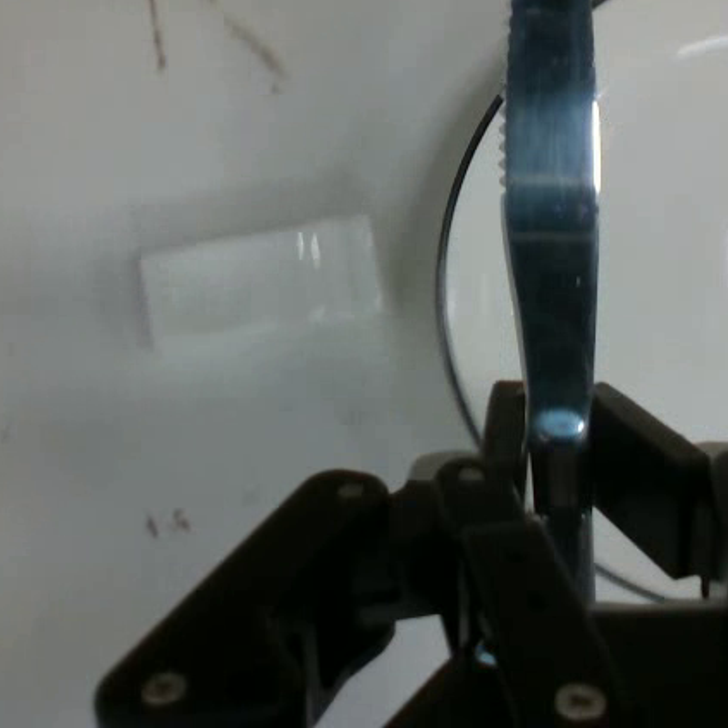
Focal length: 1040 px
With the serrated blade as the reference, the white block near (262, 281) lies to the left in the picture.
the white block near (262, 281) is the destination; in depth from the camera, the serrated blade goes farther
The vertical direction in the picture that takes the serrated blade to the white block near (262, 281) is down.
